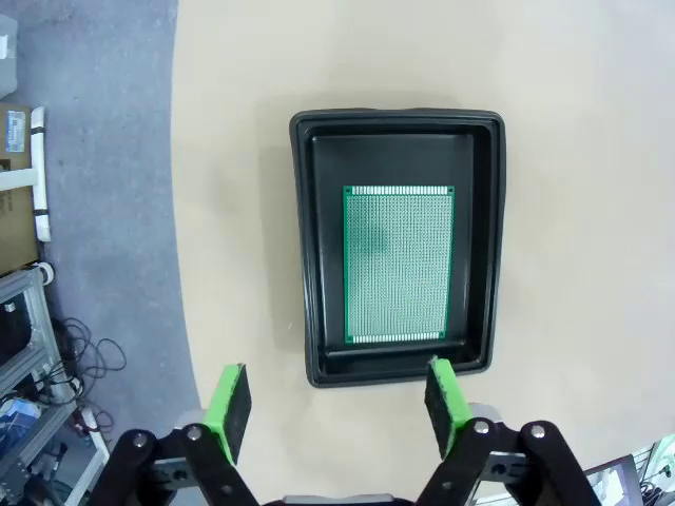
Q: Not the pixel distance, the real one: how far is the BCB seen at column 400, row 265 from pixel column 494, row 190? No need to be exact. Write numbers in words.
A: Nine centimetres.
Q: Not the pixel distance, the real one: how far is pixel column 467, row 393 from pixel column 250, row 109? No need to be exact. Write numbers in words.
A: Twenty-nine centimetres.
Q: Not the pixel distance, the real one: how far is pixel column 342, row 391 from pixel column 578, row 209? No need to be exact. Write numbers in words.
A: Twenty-five centimetres.
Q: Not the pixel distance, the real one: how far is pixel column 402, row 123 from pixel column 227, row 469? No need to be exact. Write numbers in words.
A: Twenty-one centimetres.
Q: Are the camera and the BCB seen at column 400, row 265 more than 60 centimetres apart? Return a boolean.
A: False
